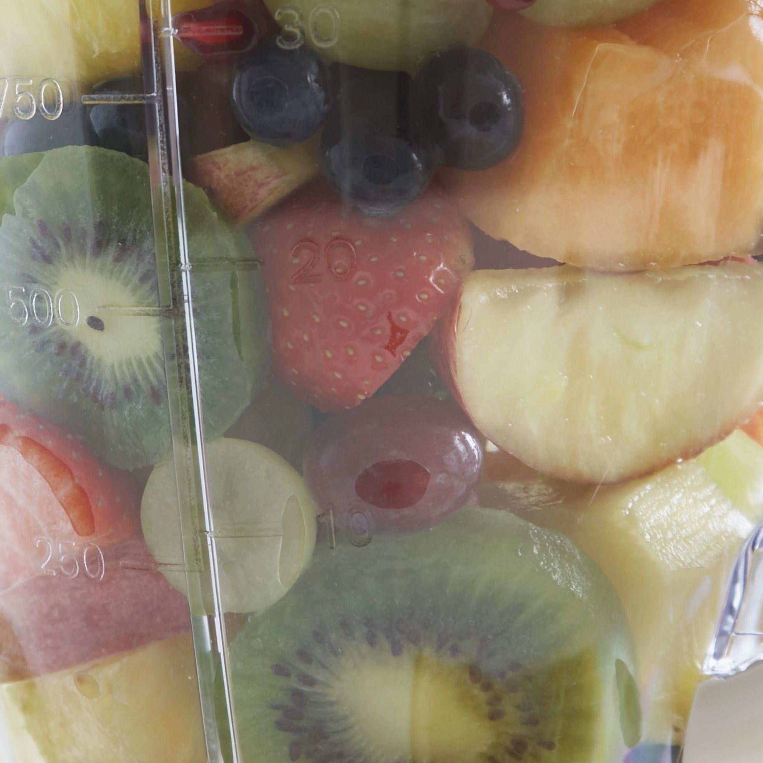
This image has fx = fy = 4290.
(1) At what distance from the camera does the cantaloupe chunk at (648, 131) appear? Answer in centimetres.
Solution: approximately 50.3 cm
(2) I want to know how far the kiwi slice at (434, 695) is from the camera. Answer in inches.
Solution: approximately 19.9 in
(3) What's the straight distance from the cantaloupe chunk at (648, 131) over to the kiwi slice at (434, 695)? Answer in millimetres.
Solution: approximately 71 mm
